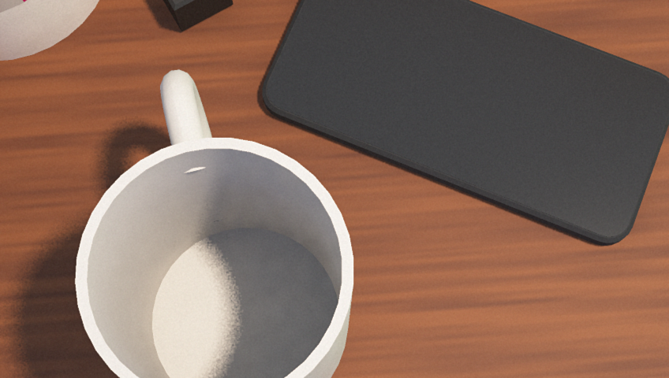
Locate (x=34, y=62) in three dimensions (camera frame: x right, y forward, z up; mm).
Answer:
(-115, 404, 49)

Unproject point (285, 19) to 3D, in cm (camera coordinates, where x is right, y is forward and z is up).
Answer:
(-1.9, 40.9, 6.6)

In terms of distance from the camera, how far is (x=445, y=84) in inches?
15.49

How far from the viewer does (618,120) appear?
0.390 metres

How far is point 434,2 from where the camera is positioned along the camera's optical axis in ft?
1.318

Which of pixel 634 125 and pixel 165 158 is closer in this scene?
pixel 165 158

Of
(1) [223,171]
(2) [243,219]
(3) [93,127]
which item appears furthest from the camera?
(3) [93,127]

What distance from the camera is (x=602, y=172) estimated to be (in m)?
0.385

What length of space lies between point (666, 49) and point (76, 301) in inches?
9.55

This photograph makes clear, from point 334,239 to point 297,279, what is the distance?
88mm

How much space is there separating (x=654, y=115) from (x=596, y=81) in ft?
0.081

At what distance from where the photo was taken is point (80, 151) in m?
0.395

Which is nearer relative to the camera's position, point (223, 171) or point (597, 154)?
point (223, 171)

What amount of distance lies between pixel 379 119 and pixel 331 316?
75mm

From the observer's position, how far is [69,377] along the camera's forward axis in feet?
1.229

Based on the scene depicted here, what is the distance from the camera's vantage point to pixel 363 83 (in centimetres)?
39.4

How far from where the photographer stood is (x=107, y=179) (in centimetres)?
39.3
